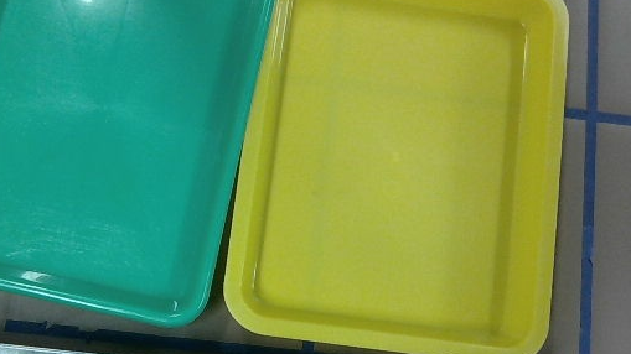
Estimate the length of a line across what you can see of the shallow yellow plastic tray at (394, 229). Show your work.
Real span ≈ 25.8 cm
Edge pixels: (246, 134), (559, 175)
Span in the image = √((559 - 246)² + (175 - 134)²) = 316 px
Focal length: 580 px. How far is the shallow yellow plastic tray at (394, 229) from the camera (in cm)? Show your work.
Depth = focal length × real span / span in the image = 580 × 25.8 / 316 = 47.4 cm
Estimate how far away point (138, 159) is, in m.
0.48
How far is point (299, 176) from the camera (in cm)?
49.0
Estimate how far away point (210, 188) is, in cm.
47.7
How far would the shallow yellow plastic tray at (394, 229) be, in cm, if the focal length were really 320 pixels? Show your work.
Depth = focal length × real span / span in the image = 320 × 25.8 / 316 = 26.1 cm
